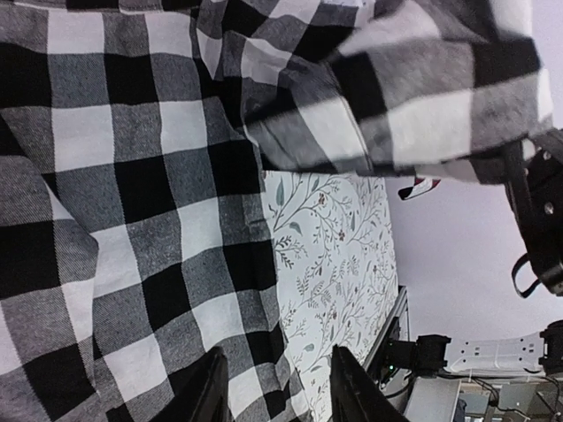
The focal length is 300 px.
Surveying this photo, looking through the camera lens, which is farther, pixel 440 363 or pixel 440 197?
pixel 440 197

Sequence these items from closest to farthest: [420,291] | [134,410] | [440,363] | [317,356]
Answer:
[134,410] < [317,356] < [440,363] < [420,291]

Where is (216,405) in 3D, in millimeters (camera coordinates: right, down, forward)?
(-20, 60, 78)

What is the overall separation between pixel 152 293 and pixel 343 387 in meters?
0.150

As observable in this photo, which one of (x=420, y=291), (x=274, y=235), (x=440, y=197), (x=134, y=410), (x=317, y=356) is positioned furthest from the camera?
(x=420, y=291)

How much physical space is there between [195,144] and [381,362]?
22.18 inches

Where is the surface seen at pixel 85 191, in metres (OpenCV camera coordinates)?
(-0.117, -0.011, 0.155)

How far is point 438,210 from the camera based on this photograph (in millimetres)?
650

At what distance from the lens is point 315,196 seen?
0.379 metres

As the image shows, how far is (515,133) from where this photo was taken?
0.108 metres

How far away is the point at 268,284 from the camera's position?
247 mm

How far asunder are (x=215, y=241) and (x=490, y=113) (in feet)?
0.667

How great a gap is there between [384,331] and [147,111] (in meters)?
0.608

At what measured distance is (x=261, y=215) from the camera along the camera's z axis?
0.244 metres

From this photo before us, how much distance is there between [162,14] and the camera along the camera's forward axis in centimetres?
19.0

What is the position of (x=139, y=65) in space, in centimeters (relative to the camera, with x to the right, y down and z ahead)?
(-10.1, -10.3, 18.1)

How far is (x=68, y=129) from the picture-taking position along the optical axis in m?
0.142

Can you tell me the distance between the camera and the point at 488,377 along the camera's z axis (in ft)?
2.082

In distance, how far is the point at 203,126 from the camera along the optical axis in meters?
0.224

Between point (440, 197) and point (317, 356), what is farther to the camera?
point (440, 197)

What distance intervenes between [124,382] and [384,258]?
54.3cm

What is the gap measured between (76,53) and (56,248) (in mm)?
122

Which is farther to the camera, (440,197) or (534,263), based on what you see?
(440,197)
